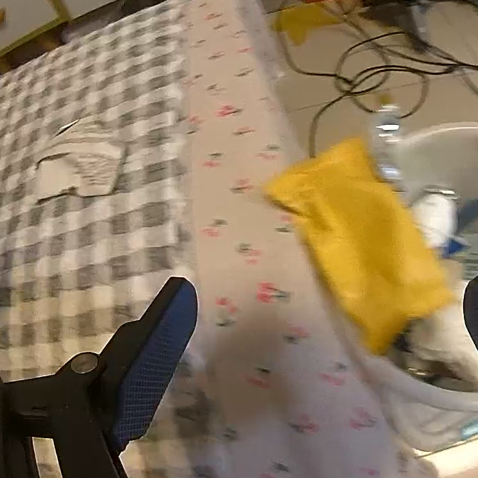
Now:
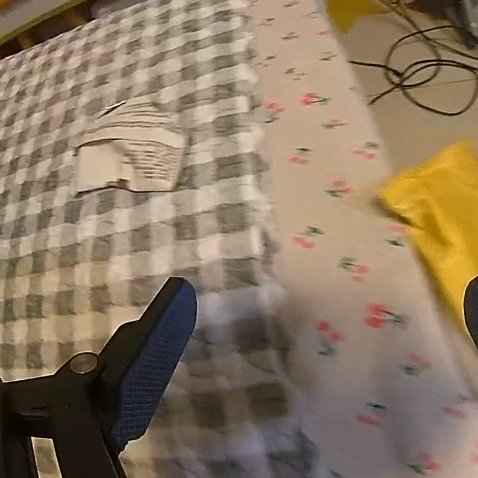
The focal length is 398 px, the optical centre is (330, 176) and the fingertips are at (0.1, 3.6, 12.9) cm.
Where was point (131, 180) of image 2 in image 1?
[79, 187]
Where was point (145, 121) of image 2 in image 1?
[91, 137]
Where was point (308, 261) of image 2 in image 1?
[212, 247]
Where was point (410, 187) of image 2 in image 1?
[299, 181]
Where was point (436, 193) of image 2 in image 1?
[323, 186]
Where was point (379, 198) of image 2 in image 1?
[271, 192]
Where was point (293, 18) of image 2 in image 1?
[220, 39]
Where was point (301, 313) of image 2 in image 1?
[205, 291]
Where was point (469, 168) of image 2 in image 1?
[358, 163]
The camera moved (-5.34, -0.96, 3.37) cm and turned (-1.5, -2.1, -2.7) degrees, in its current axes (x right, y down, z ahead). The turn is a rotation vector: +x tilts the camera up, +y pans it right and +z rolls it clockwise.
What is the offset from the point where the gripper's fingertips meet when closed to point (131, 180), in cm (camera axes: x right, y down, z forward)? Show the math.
In image 1: (79, 187)
Lens distortion: too large to triangulate
Depth ≈ 23.4 cm
Right of the camera ≈ -12.9 cm
Down from the camera ≈ 0.2 cm
Offset = (right, down, depth) − fingertips = (-12.9, 0.2, 23.4) − (0.1, 3.6, 12.9) = (-13.0, -3.4, 10.5) cm
Would closing now pinch that exact spot? no
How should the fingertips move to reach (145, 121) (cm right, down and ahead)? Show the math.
In image 1: (91, 137)
Lens distortion: too large to triangulate
Depth ≈ 24.7 cm
Right of the camera ≈ -12.6 cm
Down from the camera ≈ -3.8 cm
Offset = (right, down, depth) − fingertips = (-12.6, -3.8, 24.7) − (0.1, 3.6, 12.9) = (-12.7, -7.4, 11.8) cm
Would closing now pinch that exact spot? no
